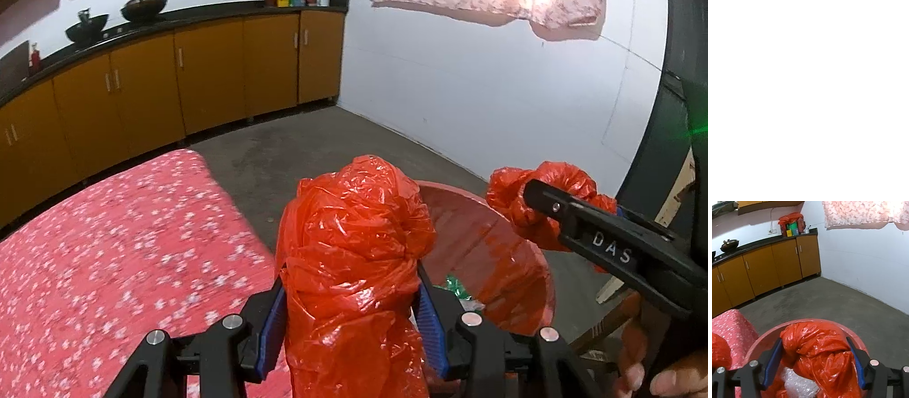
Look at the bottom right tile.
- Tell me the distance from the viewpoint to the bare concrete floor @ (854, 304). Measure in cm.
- 122.3 cm.
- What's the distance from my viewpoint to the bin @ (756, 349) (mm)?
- 258 mm.
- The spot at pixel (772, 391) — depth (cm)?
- 22.6 cm.
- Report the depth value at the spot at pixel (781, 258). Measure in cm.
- 160.7 cm.
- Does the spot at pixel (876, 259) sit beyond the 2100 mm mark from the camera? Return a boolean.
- False
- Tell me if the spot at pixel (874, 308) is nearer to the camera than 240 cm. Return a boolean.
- True
